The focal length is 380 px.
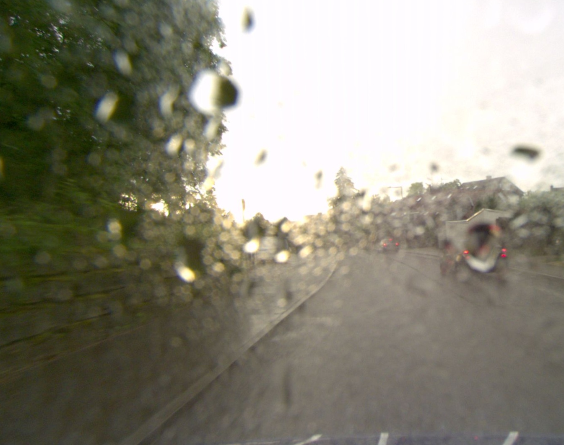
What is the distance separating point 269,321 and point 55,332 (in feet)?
10.6

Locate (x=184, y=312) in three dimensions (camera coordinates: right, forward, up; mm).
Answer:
(-1993, 9345, -2052)

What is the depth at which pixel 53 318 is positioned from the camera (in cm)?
634

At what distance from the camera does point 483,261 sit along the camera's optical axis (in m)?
10.2

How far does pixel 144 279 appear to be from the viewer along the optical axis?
837 cm

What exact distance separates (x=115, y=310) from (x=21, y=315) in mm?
1580

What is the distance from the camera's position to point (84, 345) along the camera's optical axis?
6.64 metres

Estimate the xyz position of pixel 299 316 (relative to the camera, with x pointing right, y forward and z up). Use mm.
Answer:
(461, 8474, -2072)

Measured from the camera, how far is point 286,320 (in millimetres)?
7715

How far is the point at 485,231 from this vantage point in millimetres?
21254

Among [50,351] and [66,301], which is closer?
[50,351]

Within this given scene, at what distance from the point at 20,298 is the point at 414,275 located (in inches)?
455

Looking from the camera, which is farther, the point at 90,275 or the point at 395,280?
the point at 395,280

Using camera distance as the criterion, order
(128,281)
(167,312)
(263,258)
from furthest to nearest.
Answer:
(263,258)
(167,312)
(128,281)

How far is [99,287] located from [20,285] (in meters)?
1.37

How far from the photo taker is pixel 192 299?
10.0 m

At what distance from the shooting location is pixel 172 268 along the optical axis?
959 centimetres

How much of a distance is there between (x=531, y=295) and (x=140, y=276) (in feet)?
27.9

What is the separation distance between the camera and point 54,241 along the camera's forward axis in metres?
6.83

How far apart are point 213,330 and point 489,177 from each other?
78221 mm

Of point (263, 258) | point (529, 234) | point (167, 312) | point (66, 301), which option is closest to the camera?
point (66, 301)

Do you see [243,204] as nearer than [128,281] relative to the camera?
No

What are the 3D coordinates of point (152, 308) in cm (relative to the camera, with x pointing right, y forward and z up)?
(-236, 840, -172)
